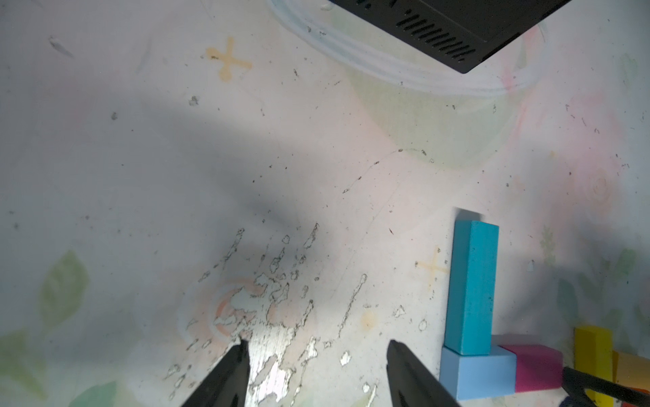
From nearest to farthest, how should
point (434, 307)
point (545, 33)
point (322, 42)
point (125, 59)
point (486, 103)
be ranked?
point (125, 59)
point (322, 42)
point (434, 307)
point (486, 103)
point (545, 33)

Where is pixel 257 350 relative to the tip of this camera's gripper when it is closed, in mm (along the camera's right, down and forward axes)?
(-35, 23, 34)

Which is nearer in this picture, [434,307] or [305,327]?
[305,327]

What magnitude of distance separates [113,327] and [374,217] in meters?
0.152

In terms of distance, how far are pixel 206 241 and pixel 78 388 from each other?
0.268 ft

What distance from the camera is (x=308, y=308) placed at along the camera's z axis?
13.9cm

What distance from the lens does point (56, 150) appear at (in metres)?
0.105

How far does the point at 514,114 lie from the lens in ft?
0.659

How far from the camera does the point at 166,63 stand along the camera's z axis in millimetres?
119

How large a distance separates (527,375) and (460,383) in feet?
0.229

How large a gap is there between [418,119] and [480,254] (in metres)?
0.102

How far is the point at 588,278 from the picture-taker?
22.9cm

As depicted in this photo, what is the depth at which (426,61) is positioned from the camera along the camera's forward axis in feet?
0.563

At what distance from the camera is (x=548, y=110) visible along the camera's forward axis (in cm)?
21.6

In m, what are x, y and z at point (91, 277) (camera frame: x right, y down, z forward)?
(-0.108, 0.028, 0.107)

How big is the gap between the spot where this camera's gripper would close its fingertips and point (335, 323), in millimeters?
52

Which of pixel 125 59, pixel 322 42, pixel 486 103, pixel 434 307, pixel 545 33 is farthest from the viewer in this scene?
pixel 545 33

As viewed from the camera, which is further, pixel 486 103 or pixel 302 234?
pixel 486 103

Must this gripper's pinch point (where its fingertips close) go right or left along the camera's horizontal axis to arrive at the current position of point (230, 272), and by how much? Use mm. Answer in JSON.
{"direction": "left", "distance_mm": 50}

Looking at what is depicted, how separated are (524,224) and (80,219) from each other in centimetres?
30.8

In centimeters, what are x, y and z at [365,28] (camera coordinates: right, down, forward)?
(3.1, -11.8, 15.6)

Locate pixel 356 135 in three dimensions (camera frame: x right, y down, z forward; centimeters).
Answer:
(2.5, -4.8, 15.2)

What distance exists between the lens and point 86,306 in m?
0.106

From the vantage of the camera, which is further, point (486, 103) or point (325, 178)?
point (486, 103)

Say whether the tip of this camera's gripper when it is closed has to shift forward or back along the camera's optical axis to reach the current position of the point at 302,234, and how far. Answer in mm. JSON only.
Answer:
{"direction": "forward", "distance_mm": 44}

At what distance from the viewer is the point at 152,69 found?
0.117 metres
